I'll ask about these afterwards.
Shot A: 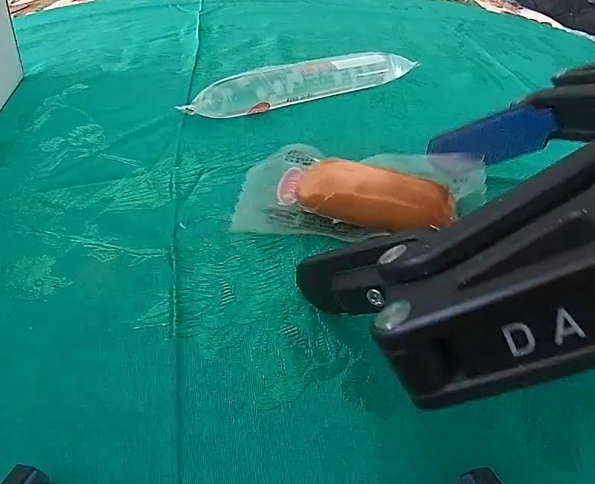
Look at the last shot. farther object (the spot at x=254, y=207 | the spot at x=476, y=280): the spot at x=254, y=207
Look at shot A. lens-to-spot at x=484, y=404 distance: 4.8 in
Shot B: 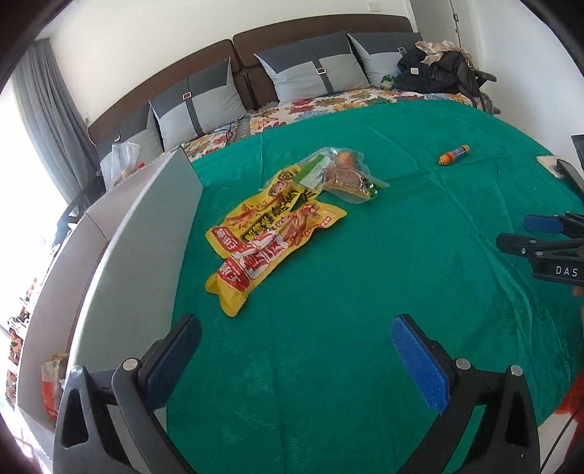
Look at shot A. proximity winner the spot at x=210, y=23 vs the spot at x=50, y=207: the spot at x=50, y=207
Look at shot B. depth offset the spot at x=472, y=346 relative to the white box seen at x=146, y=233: -3.3 in
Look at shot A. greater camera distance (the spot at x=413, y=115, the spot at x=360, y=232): the spot at x=413, y=115
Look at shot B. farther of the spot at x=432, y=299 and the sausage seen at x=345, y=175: the sausage seen at x=345, y=175
